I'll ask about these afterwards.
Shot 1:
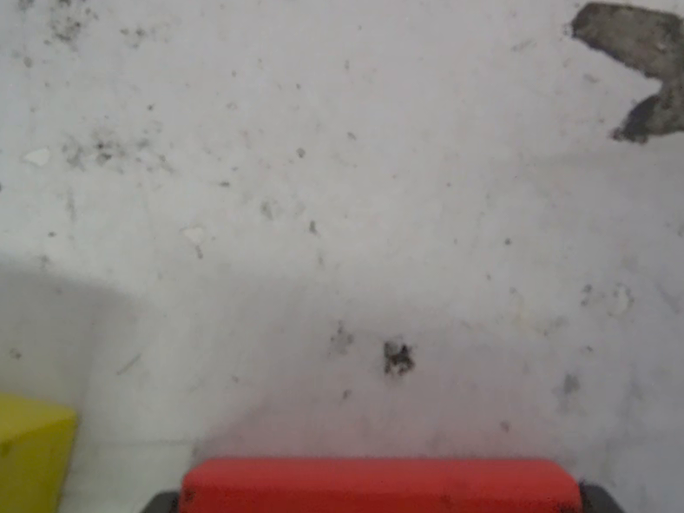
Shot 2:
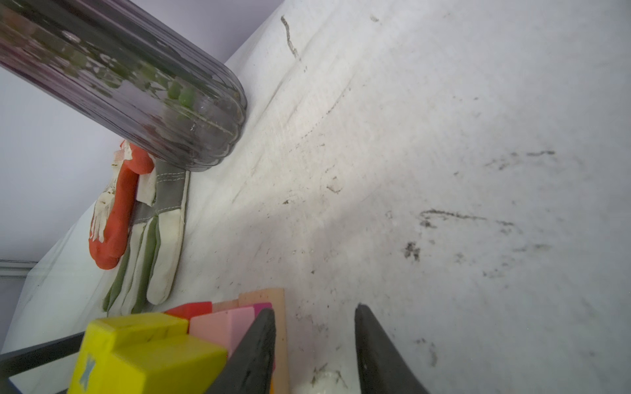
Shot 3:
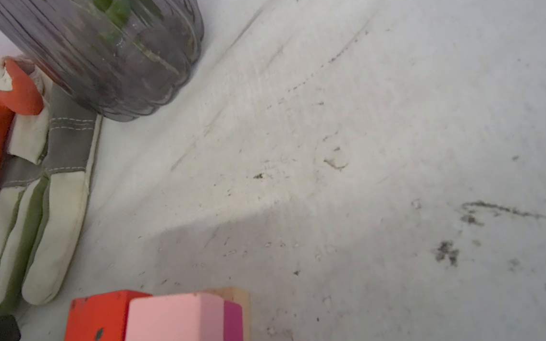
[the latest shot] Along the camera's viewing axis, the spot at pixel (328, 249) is 5.2 in out.
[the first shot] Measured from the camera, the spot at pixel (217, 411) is 4.3 in away.
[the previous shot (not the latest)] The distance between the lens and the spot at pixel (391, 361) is 2.5 in.
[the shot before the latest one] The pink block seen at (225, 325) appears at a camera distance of 3.7 in.
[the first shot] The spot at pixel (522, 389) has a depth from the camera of 4.2 in.
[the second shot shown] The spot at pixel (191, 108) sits 6.8 in from the camera.
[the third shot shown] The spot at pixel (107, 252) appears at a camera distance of 7.1 in.
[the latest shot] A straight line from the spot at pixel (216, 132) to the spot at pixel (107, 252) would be 3.6 in long.
